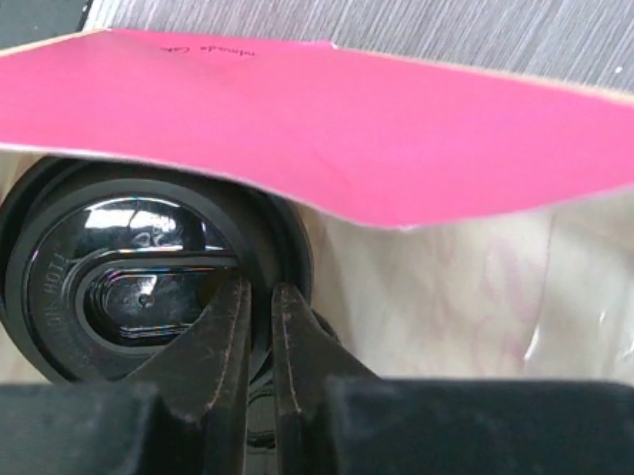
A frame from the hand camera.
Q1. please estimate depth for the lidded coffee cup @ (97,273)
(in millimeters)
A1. 139 millimeters

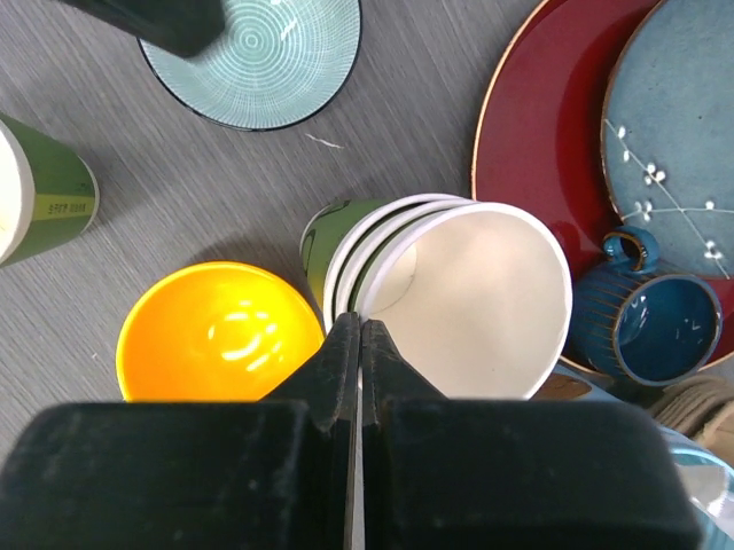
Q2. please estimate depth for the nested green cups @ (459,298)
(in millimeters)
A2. 206 millimeters

